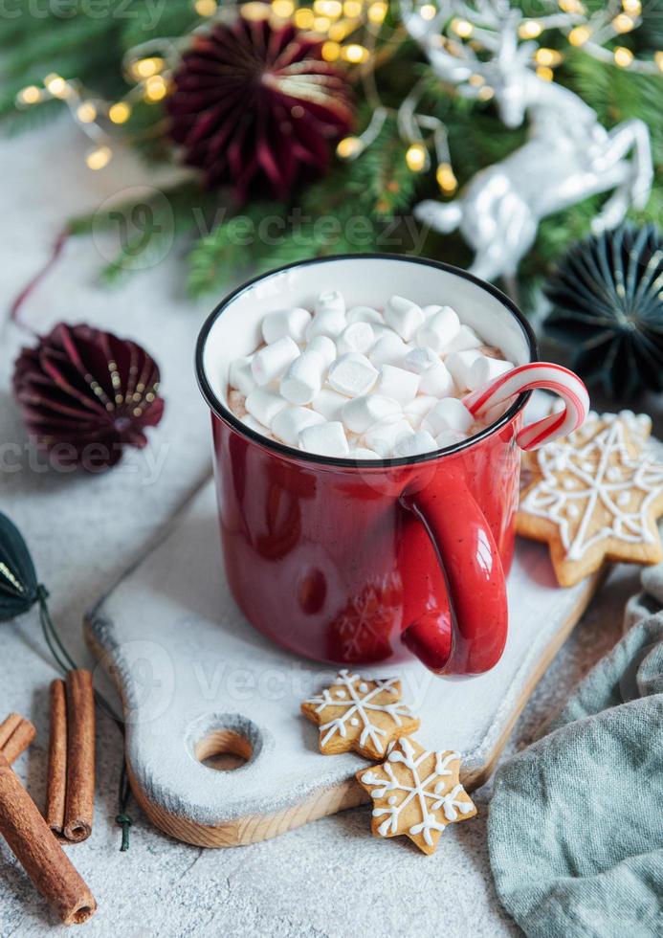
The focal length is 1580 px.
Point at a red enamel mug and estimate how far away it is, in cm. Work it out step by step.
Pixel: (368, 513)
Edge pixels: (328, 257), (397, 659)
Apparent size = √((397 - 328)² + (659 - 257)²) = 408 px
True size ≈ 10.7 cm
Depth = focal length · true size / apparent size = 1580 · 10.7 / 408 = 41.4 cm
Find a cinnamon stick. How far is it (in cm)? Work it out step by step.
Pixel: (79, 756)
Edge pixels: (77, 840), (81, 670)
Apparent size = √((81 - 77)² + (840 - 670)²) = 170 px
True size ≈ 4.6 cm
Depth = focal length · true size / apparent size = 1580 · 4.6 / 170 = 42.8 cm
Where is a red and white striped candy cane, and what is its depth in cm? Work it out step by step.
Pixel: (529, 383)
Edge pixels: (464, 397), (588, 406)
Apparent size = √((588 - 464)² + (406 - 397)²) = 124 px
True size ≈ 3.2 cm
Depth = focal length · true size / apparent size = 1580 · 3.2 / 124 = 40.8 cm
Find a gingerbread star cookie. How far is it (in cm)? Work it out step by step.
Pixel: (360, 715)
Edge pixels: (303, 714), (415, 717)
Apparent size = √((415 - 303)² + (717 - 714)²) = 112 px
True size ≈ 3.0 cm
Depth = focal length · true size / apparent size = 1580 · 3.0 / 112 = 42.3 cm
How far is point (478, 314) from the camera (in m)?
0.44
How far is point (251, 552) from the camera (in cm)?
42.8
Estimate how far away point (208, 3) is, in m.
0.65
